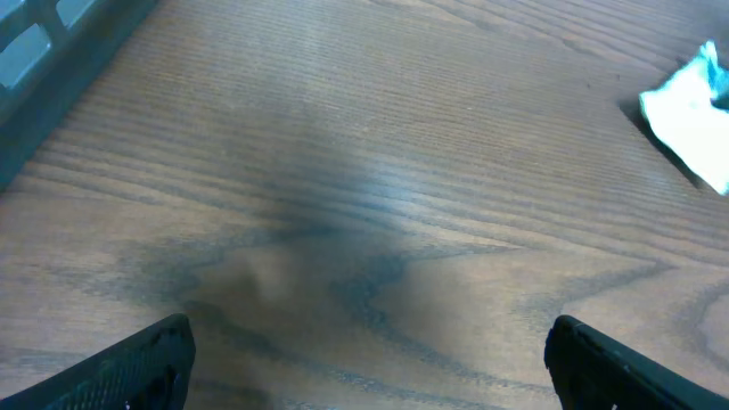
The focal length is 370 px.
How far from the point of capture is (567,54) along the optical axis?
0.304 m

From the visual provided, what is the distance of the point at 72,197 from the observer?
0.179m

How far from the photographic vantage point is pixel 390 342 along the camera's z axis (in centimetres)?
18.6

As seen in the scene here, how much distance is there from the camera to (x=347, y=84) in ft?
0.792

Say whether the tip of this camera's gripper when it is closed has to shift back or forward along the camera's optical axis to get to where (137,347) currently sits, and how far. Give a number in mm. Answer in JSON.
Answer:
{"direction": "back", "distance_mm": 20}

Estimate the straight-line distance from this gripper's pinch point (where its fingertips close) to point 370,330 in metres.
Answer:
0.096

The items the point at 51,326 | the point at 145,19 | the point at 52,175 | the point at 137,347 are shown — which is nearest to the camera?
the point at 137,347

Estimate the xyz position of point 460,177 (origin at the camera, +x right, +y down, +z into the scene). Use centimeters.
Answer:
(5.9, -1.8, 23.4)

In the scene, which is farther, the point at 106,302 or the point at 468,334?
the point at 468,334

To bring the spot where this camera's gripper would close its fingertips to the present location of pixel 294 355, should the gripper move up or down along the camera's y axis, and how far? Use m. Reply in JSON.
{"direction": "down", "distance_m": 0.037}

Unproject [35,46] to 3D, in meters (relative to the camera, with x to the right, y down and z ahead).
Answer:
(-0.135, -0.065, 0.149)

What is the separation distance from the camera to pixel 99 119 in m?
0.196

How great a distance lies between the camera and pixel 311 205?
20.5cm

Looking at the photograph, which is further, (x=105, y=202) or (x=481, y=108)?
(x=481, y=108)

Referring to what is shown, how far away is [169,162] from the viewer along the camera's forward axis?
0.196 m

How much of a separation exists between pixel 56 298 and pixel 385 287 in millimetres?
151

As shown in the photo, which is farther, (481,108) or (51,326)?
(481,108)

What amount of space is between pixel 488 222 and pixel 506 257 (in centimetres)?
2.3

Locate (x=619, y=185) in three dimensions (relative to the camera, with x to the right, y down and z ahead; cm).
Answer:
(17.9, -1.5, 26.1)

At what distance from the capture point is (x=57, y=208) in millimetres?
175

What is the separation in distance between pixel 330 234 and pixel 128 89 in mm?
141

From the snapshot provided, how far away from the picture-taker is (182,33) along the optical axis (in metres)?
0.229

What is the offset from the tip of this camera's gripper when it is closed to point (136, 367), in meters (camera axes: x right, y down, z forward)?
(-0.046, -0.001, -0.021)

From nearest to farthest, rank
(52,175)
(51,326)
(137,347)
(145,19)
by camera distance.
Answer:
(137,347) → (51,326) → (52,175) → (145,19)

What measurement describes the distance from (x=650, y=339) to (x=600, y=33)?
0.260m

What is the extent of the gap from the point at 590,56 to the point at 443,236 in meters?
0.225

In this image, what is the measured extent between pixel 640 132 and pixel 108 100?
1.204 ft
